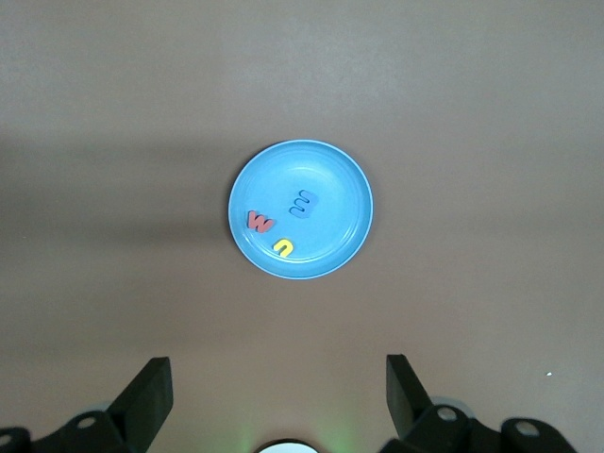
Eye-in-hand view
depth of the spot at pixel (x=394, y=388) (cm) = 13.5
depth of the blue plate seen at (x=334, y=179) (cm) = 50.4
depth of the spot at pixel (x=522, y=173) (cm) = 53.8
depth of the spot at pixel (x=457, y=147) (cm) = 51.5
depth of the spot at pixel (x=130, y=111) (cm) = 45.3
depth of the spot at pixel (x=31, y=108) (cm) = 44.0
